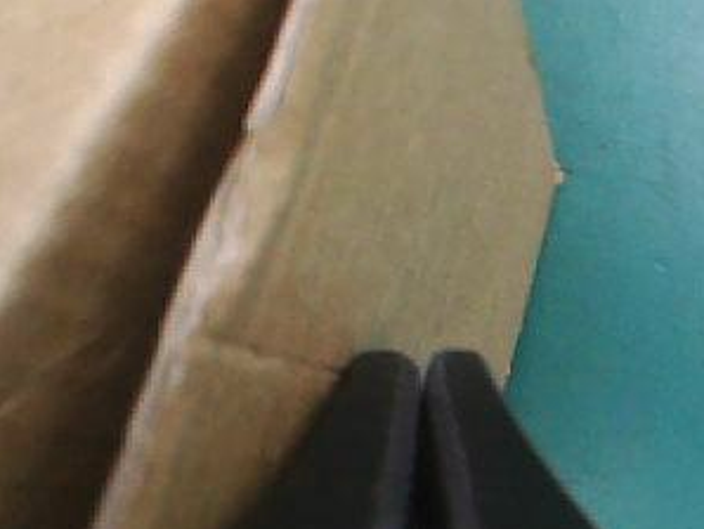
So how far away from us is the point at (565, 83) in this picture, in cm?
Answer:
25.5
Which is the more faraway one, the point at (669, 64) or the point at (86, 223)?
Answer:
point at (669, 64)
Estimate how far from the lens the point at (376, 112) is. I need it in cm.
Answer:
11.0
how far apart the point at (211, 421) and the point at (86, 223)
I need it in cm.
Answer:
2.0
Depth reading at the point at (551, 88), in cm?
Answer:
25.6
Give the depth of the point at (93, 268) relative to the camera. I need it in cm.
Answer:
8.2
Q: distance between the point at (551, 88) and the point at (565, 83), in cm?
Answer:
0.3
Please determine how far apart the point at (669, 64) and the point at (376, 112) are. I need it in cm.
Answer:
15.7
